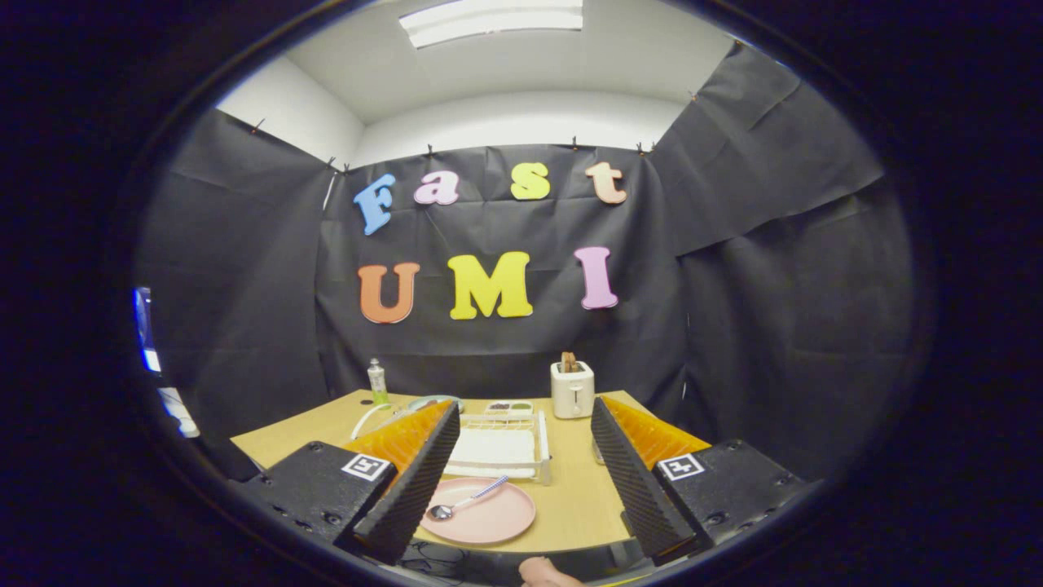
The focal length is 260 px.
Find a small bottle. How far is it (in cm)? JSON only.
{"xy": [376, 381], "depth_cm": 75.0}
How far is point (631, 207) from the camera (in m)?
1.14
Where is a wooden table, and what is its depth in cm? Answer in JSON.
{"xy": [574, 489], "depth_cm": 34.9}
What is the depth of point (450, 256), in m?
1.11
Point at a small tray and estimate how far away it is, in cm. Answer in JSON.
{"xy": [509, 406], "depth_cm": 84.9}
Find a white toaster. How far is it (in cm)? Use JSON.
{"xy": [572, 389], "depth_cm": 73.3}
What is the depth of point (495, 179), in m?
1.17
